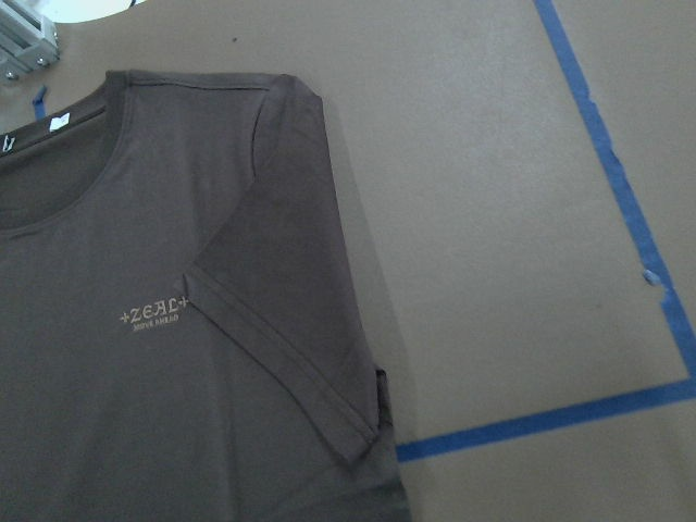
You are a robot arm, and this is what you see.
Point (402,96) sits 34.0 cm from the camera.
Comparing point (172,372) and point (15,191), the smaller distance from the camera belongs to point (172,372).
The distance from point (15,191) to point (601,277) is 43.5 cm.
Of point (626,485) and point (196,283), the more distant from the viewpoint is point (196,283).
